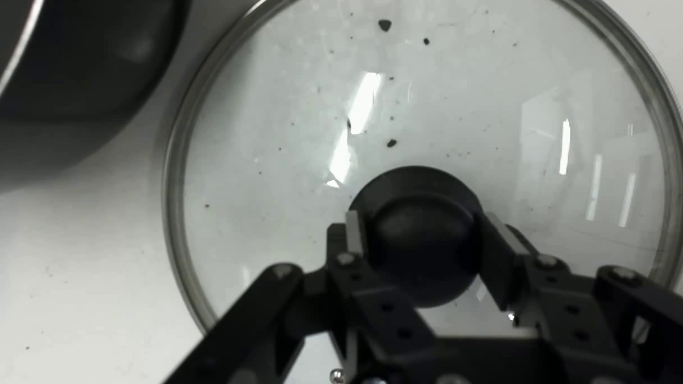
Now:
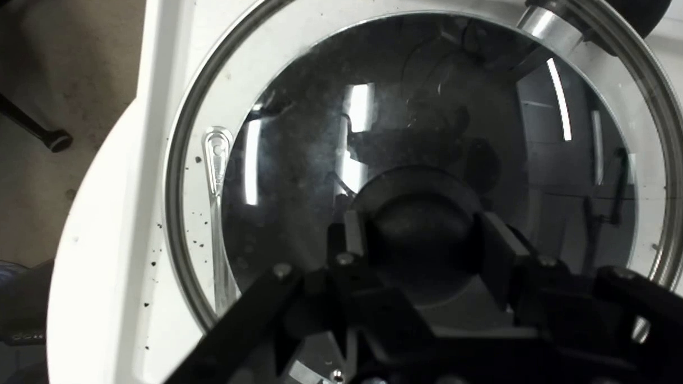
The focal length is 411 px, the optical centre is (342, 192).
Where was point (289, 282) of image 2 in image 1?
on the gripper
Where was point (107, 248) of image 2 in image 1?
out of view
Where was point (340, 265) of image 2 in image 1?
on the gripper
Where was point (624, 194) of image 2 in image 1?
out of view
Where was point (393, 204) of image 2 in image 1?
moved
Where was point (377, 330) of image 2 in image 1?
on the gripper
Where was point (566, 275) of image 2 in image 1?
on the gripper
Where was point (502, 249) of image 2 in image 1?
on the gripper
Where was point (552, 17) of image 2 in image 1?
out of view
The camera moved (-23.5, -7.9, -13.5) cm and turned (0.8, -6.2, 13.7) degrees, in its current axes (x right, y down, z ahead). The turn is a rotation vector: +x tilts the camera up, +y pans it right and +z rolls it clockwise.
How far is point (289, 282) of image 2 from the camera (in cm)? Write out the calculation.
Same point in image 1: it moves with the camera, so can't triangulate
Depth ≈ 11.3 cm
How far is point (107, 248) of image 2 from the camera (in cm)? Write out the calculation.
Same point in image 1: out of view, so can't triangulate
Depth ≈ 44.0 cm
